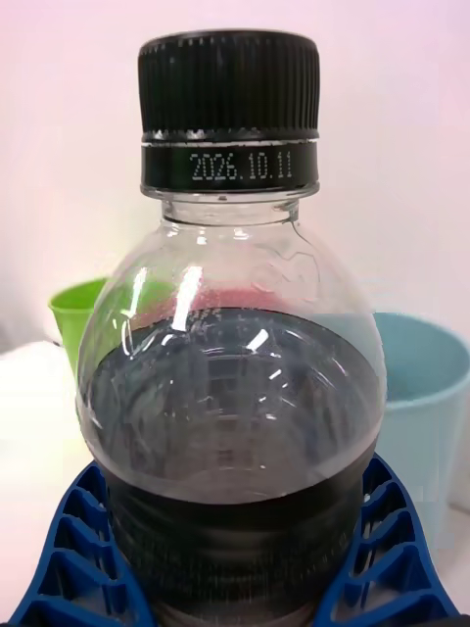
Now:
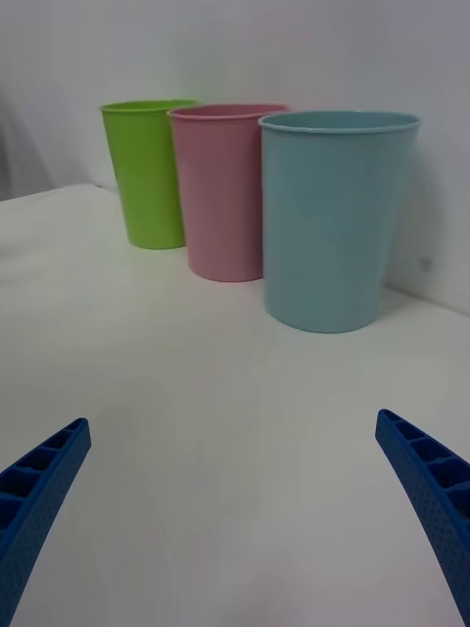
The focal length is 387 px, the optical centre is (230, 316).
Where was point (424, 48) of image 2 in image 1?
[441, 251]
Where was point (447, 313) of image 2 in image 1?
out of view
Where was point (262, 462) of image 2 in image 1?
out of view
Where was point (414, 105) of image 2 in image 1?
[438, 307]
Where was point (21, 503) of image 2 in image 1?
on the gripper
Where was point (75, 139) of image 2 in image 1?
[30, 298]
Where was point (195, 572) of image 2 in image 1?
out of view
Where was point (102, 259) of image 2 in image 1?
[62, 481]
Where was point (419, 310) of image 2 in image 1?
out of view
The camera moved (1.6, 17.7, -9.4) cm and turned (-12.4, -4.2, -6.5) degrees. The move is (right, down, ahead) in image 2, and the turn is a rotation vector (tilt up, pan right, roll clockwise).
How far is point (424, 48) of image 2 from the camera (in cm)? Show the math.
Same point in image 1: (441, 251)
Lens distortion: too large to triangulate
Depth by eye ~ 39.8 cm
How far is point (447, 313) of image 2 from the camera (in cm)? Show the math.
Same point in image 1: out of view, so can't triangulate
Depth by eye ~ 48.0 cm
